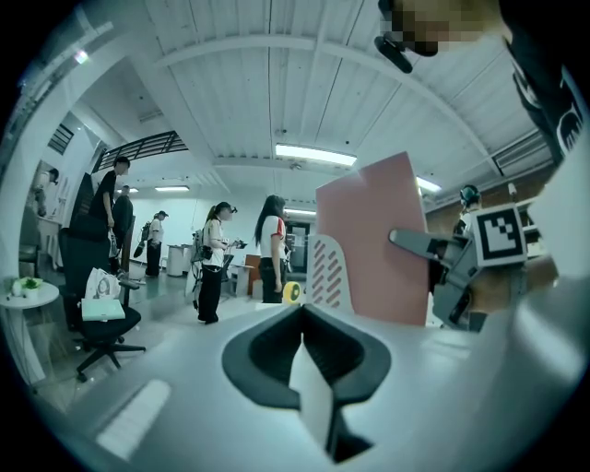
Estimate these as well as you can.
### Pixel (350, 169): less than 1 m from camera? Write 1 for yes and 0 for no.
0

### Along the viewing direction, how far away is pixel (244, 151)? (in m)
2.32

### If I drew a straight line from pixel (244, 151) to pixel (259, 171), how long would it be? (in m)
0.69

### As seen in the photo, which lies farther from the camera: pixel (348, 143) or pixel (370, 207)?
pixel (348, 143)

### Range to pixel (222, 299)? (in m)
2.60

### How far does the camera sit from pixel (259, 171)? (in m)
2.98

